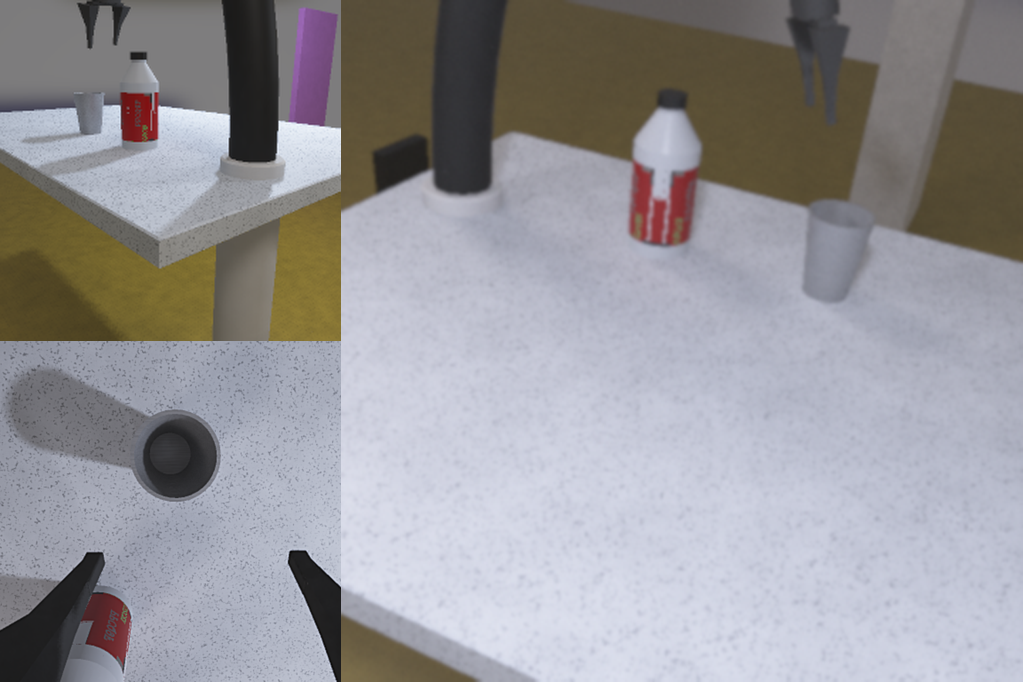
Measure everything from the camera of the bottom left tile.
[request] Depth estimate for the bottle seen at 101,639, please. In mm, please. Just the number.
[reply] 249
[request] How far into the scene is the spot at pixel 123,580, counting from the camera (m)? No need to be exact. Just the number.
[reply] 0.34
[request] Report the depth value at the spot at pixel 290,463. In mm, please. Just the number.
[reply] 317
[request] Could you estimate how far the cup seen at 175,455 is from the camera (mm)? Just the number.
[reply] 306
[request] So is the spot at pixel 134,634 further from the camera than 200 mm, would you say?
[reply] Yes.
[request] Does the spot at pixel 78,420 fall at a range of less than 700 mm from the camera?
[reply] Yes.
